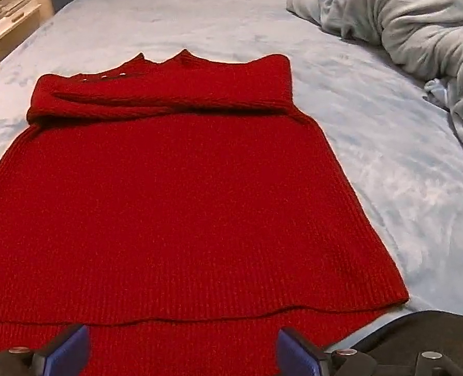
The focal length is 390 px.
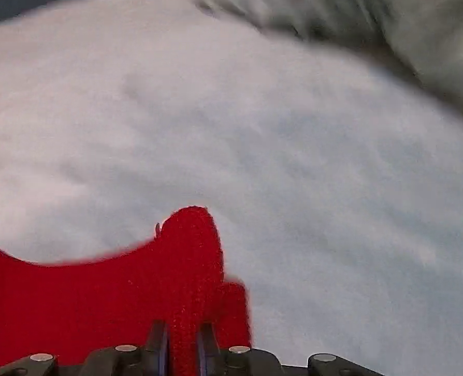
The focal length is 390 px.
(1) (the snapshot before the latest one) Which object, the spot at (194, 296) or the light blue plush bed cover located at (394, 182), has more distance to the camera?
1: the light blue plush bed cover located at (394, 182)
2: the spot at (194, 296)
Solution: 1
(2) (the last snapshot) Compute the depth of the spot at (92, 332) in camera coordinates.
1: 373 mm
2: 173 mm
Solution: 2
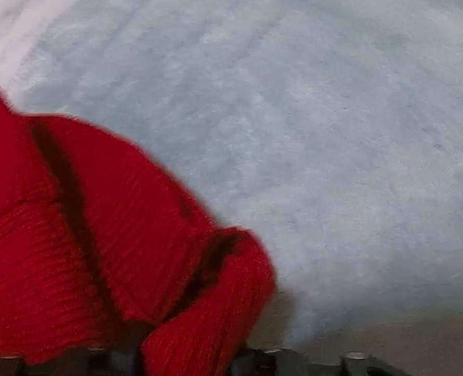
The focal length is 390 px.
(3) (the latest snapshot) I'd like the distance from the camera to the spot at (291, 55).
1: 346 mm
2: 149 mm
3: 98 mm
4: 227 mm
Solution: 2
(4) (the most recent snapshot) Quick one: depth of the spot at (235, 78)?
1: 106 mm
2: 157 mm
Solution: 2
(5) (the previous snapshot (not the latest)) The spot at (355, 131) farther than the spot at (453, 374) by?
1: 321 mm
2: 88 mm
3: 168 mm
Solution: 3
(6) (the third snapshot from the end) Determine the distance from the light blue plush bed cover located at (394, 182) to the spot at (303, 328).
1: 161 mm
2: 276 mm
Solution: 2
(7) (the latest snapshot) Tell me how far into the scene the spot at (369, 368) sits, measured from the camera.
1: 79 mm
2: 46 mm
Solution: 1
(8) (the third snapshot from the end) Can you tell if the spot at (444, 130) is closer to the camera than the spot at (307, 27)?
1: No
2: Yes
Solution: 2
